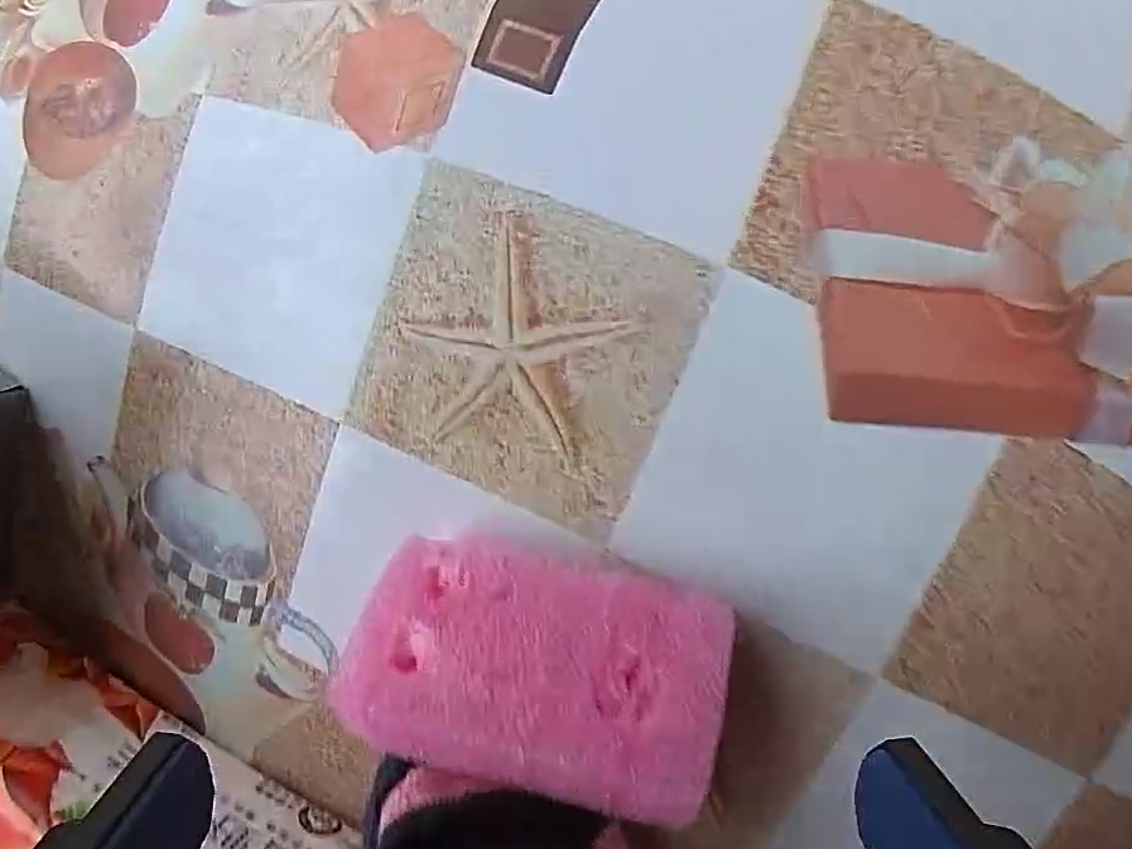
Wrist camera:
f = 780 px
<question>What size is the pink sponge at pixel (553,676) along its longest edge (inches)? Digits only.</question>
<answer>2.8</answer>
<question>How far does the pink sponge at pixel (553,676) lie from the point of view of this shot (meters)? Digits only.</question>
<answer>0.138</answer>
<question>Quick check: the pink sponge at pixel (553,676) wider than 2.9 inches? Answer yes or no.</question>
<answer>No.</answer>
